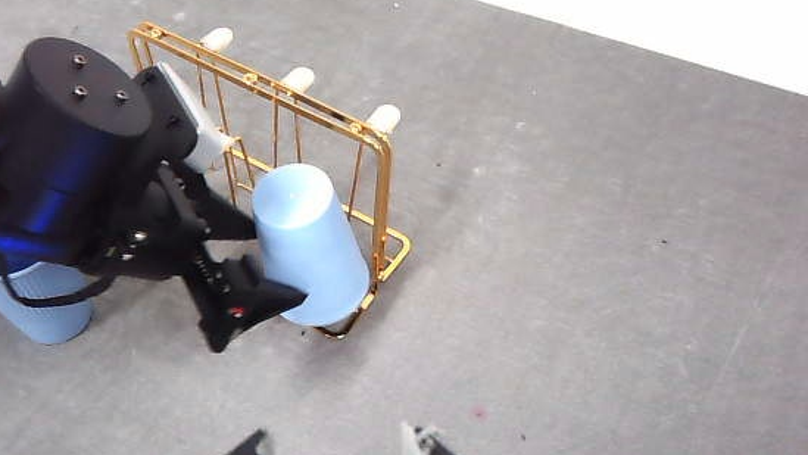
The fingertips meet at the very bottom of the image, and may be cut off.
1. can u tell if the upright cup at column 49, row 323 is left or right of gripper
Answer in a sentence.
With respect to the fingers, the upright cup at column 49, row 323 is located on the left.
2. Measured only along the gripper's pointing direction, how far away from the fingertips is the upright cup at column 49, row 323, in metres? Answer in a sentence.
Looking down the gripper's axis, the fingertips are behind the upright cup at column 49, row 323 by 0.360 metres.
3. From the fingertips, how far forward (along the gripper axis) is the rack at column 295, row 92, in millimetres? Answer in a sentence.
Depth-wise, along the approach, the rack at column 295, row 92 lies in front of the fingers by 328 millimetres.
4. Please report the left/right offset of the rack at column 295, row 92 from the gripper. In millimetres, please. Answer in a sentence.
Centering the tool tip on the rack at column 295, row 92 calls for a sideways translation of 33 millimetres left.
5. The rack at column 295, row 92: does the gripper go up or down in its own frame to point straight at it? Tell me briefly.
Move the gripper up.
